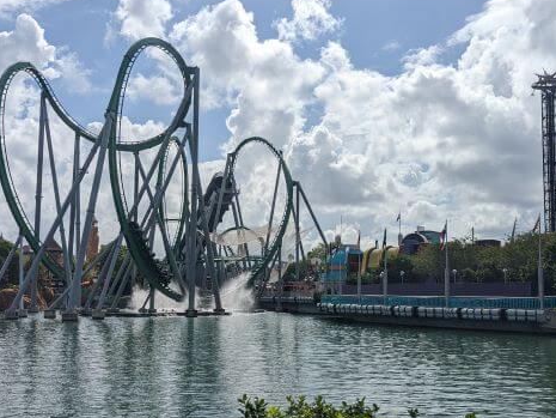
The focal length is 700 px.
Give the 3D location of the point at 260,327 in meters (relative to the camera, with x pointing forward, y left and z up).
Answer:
(74.42, 1.93, -12.63)

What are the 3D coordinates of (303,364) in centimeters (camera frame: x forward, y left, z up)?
(4111, -146, -915)

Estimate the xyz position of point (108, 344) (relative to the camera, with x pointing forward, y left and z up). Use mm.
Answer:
(51096, 12563, -9994)

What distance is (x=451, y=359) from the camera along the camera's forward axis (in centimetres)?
4446

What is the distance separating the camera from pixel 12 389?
30033 millimetres

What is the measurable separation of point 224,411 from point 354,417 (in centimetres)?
1485

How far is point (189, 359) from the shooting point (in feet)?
138

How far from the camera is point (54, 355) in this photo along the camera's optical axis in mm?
43473

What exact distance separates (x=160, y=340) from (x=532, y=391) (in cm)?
3103

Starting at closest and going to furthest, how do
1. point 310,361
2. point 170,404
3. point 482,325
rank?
point 170,404, point 310,361, point 482,325

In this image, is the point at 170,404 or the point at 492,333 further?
the point at 492,333

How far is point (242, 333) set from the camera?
212 ft

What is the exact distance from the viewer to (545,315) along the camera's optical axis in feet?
209

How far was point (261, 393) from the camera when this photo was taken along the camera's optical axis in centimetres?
2986

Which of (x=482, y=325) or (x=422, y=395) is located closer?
(x=422, y=395)

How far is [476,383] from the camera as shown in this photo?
33.7 metres

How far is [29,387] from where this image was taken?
30728mm

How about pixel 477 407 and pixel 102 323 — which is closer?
pixel 477 407

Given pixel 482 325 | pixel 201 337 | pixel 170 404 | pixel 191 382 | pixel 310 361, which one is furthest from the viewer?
pixel 482 325

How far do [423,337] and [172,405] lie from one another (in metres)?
40.9

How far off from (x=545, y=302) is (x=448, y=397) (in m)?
44.7

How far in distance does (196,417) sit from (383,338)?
39.9m

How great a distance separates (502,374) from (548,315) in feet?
94.1
